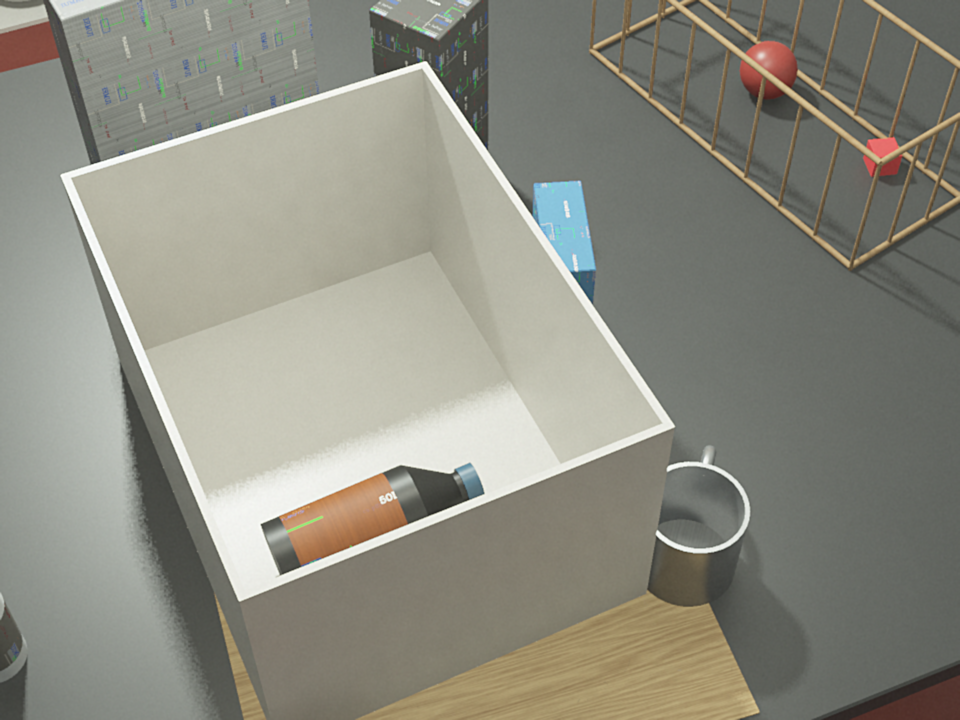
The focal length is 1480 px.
Which lies at a shorter distance from the camera: the block at 881,151 or the bottle at 365,512?
bottle
how much further is the ball at 773,63 than the mug at 698,523 from the cam
Report lengths in m. Just the number.
0.27
What is the distance between the camera and the spot at 522,617, in m? Just the number.
1.07
